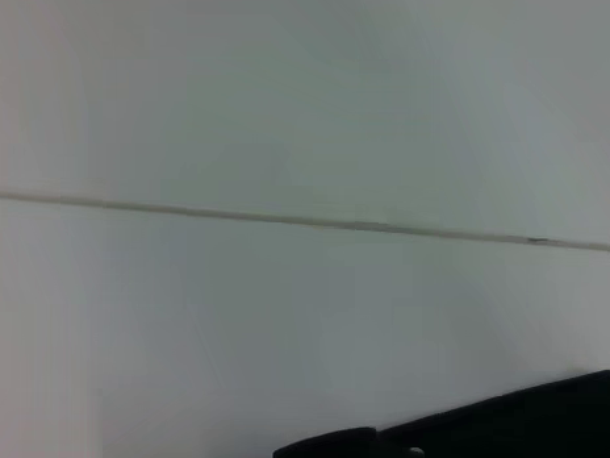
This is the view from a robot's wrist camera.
<question>need distance the surface at <238, 55> to the surface at <196, 415></question>
<answer>roughly 22 centimetres</answer>
<question>The surface at <469, 82> is how far from the surface at <304, 84>?</question>
<answer>Somewhere around 16 centimetres.</answer>
<question>What distance separates the surface at <196, 415> from the camera?</question>
<answer>Maybe 28 centimetres.</answer>
<question>Can you measure the surface at <508, 171> to the surface at <61, 144>?</question>
<answer>It's about 29 centimetres.</answer>
<question>I need to know if the surface at <502, 333> is closer than 17 centimetres to the camera.</question>
<answer>no</answer>
<question>Which would the camera see as farther away: the surface at <304, 84> or the surface at <61, 144>?</question>
<answer>The surface at <304, 84> is the farther one.</answer>
<question>Quick one: depth of the surface at <508, 171>?</question>
<answer>51 centimetres, roughly.</answer>
